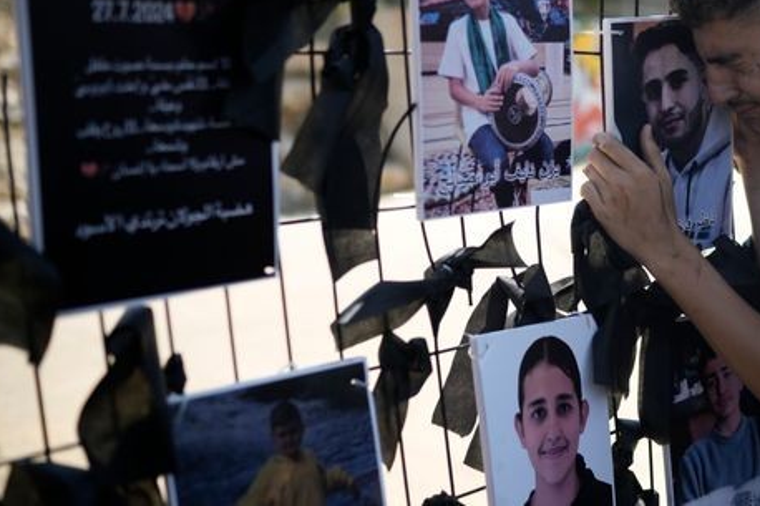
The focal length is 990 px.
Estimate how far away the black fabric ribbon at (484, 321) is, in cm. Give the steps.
Edge pixels: (544, 270), (432, 423)
Physical size ~ 18.3 cm
Apparent size = sqrt((544 - 432)**2 + (423 - 270)**2) = 190 px
Distance from the camera = focal length * physical size / apparent size = 990 * 18.3 / 190 = 95.4 cm
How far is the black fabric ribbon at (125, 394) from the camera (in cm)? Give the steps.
Edge pixels: (130, 307), (152, 477)
Physical size ~ 12.4 cm
Apparent size = sqrt((152 - 130)**2 + (477 - 307)**2) = 171 px
Distance from the camera = focal length * physical size / apparent size = 990 * 12.4 / 171 = 71.8 cm
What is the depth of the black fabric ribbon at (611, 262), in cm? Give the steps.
Edge pixels: (574, 208), (643, 288)
Physical size ~ 10.5 cm
Apparent size = sqrt((643 - 574)**2 + (288 - 208)**2) = 106 px
Distance from the camera = focal length * physical size / apparent size = 990 * 10.5 / 106 = 98.1 cm
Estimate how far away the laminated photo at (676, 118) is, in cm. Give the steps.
Edge pixels: (606, 19), (709, 248)
Physical size ~ 25.4 cm
Apparent size = sqrt((709 - 606)**2 + (248 - 19)**2) = 251 px
Distance from the camera = focal length * physical size / apparent size = 990 * 25.4 / 251 = 100.2 cm
